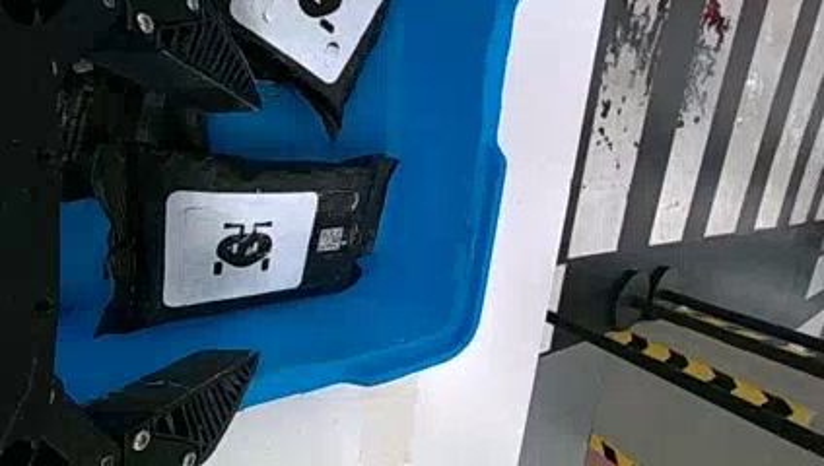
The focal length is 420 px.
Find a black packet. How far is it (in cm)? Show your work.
Location: (241, 233)
Edges: (110, 239), (378, 229)
Apparent size = sqrt((378 - 110)**2 + (239 - 229)**2) = 268 px
Real size ~ 12.9 cm
Depth = focal length * real size / apparent size = 420 * 12.9 / 268 = 20.2 cm
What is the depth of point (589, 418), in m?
2.259
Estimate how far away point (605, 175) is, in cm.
179.7
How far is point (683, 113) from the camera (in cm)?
207.2
